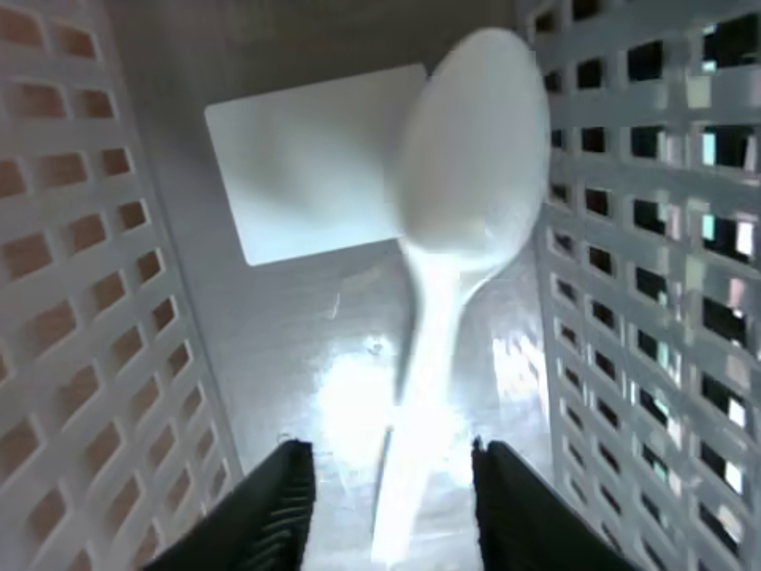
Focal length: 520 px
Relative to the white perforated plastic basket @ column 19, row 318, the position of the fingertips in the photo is lower.
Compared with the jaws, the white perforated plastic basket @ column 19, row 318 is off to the left.
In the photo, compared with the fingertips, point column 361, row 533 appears lower.
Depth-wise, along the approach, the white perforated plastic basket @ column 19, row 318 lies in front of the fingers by 0.2 inches.
